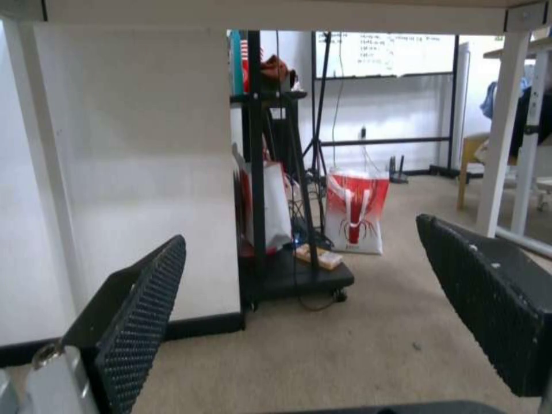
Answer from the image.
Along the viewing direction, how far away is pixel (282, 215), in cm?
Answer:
109.9 centimeters
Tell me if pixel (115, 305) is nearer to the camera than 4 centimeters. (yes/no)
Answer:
No
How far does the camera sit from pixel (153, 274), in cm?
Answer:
8.8 centimeters
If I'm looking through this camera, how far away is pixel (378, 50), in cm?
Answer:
259.4 centimeters
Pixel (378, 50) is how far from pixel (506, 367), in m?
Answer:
2.912 meters
